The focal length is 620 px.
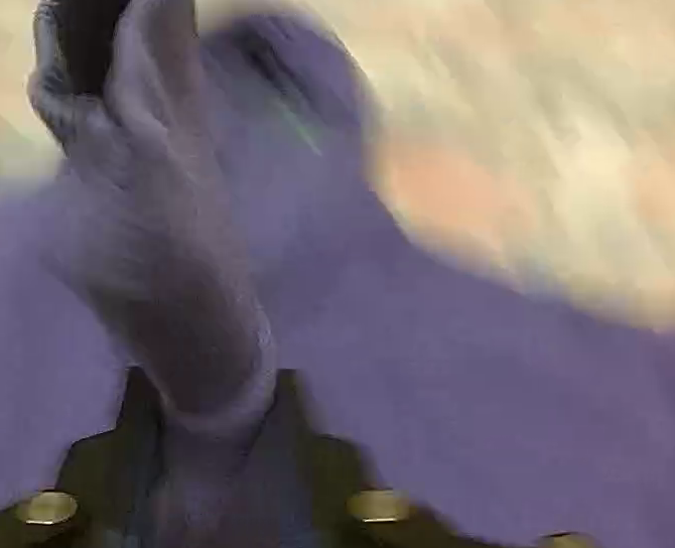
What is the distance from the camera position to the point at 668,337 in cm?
28.8

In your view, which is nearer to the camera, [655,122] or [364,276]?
[364,276]

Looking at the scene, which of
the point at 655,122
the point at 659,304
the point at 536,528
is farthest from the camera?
the point at 655,122

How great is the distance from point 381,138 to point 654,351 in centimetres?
21.1

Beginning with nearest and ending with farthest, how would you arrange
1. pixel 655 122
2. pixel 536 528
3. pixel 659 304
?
pixel 536 528 → pixel 659 304 → pixel 655 122

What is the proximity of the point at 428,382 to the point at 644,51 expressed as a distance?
41.1 cm

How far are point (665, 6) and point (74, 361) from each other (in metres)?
0.647

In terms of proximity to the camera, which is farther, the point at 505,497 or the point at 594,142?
the point at 594,142

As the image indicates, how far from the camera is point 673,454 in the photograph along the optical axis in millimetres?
245

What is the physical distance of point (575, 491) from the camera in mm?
233

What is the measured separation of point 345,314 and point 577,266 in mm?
137

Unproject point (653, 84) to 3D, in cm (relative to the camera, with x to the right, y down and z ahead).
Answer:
(26.9, -14.7, 45.5)

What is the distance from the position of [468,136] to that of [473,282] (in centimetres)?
13.9

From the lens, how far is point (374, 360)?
10.44 inches

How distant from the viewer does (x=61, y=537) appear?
71 mm

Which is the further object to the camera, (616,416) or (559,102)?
(559,102)

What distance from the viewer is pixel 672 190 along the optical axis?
370mm

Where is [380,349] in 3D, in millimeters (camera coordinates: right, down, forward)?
(19, 32, 269)

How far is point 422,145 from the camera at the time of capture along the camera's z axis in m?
0.389

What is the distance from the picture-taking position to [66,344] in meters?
0.250

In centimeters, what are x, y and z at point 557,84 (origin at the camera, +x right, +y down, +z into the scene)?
(17.5, -14.0, 44.7)

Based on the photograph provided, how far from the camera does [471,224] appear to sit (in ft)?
1.125

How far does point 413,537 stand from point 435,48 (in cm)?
45.6
